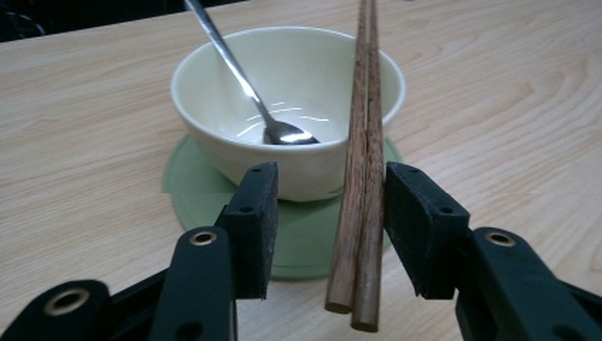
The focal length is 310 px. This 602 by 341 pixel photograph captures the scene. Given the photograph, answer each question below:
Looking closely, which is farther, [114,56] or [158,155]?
[114,56]

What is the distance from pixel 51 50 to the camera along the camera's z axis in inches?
12.62

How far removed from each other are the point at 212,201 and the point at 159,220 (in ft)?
0.105

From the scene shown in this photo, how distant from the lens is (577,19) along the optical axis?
1.352 ft

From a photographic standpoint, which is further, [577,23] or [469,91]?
[577,23]

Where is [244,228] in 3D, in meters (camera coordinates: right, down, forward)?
(-0.013, 0.013, 0.072)

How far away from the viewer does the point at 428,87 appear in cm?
28.7

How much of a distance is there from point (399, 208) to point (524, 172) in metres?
0.183

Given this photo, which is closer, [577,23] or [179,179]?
[179,179]

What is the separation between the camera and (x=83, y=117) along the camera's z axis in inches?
9.71

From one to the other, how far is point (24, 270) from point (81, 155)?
86mm

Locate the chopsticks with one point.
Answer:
[361,185]

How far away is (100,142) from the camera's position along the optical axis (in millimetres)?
227

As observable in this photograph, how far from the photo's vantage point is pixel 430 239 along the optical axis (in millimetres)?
71

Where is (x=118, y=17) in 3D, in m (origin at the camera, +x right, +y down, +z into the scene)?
(-0.823, -0.689, 1.376)

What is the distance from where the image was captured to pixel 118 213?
0.603 feet

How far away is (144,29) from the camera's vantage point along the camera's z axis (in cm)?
36.2

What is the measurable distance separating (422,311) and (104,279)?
0.160 metres
